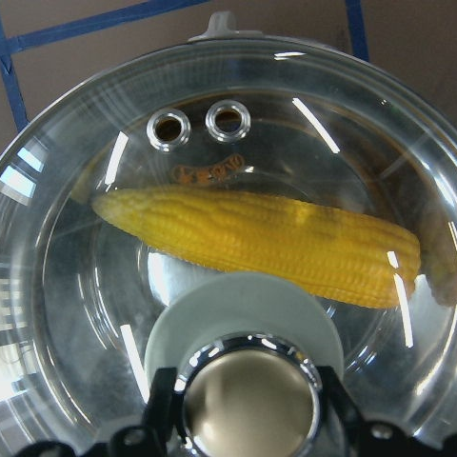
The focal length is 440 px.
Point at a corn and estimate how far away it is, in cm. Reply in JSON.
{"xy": [345, 256], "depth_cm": 22.5}
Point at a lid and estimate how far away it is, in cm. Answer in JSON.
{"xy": [203, 161], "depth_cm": 23.0}
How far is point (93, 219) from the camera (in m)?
0.228
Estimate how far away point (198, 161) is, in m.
0.230
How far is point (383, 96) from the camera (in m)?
0.176
